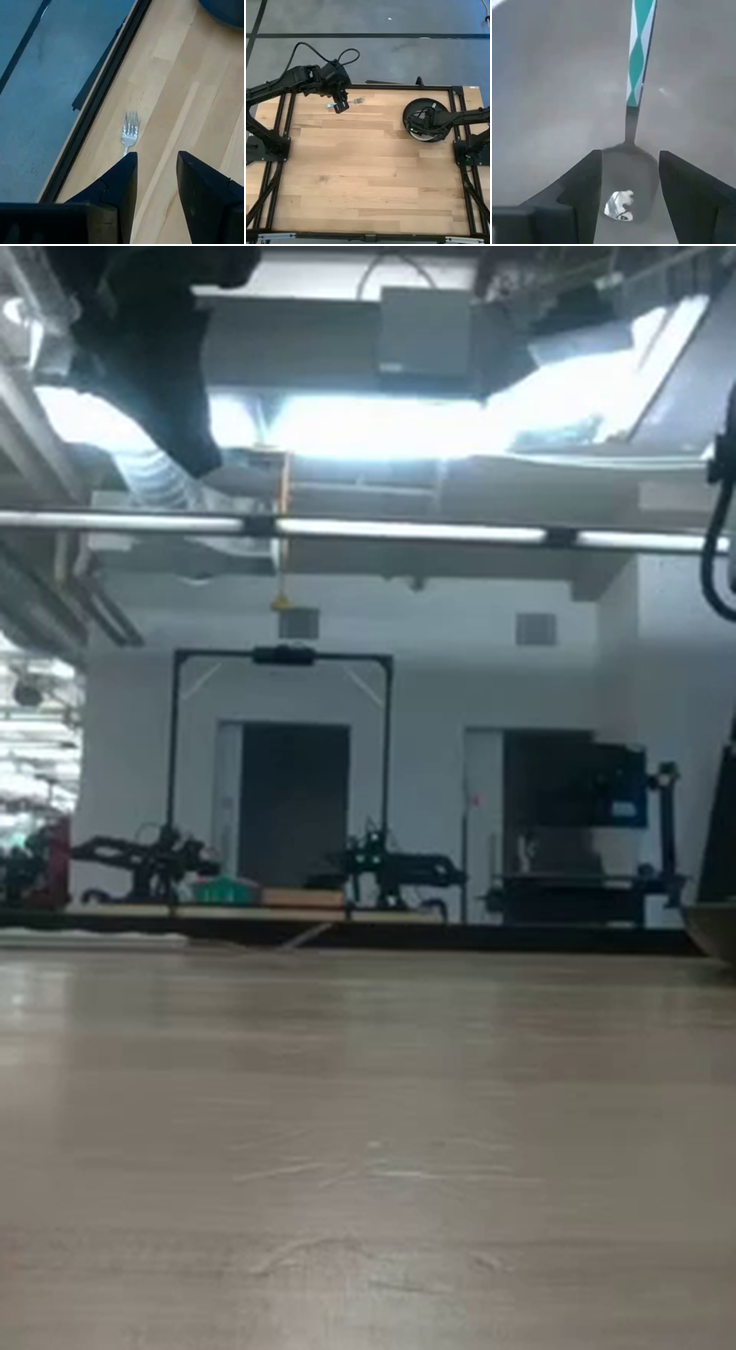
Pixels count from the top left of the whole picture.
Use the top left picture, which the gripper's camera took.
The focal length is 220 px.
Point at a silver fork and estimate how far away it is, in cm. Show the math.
Location: (130, 129)
Endpoints: (130, 111), (130, 147)
Apparent size = 147 − 111 = 36 px
Actual size ≈ 6.7 cm
Depth = focal length × actual size ÷ apparent size = 220 × 6.7 ÷ 36 = 40.9 cm
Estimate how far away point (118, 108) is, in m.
0.417
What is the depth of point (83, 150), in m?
0.409
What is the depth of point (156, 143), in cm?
38.4
